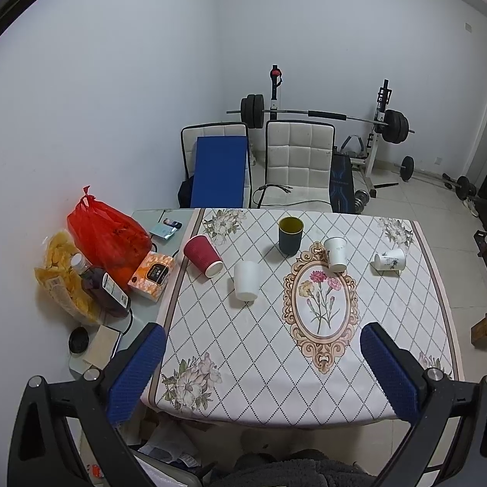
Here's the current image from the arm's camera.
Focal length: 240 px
<question>Tell me if the white cup at (x=246, y=269) is wider than 0.03 metres. True or false?</question>
<answer>true</answer>
<question>Which one is farther, camera-wise: the dark cup at (x=291, y=226) or the white diamond-patterned cloth?</question>
<answer>dark cup</answer>
<question>What is the depth value of the red ribbed paper cup at (x=201, y=252), in metres? Just the number.</question>
<answer>0.68</answer>
<question>I need the width of the red ribbed paper cup at (x=201, y=252). Give it in metres. Just the number.</question>
<answer>0.08</answer>
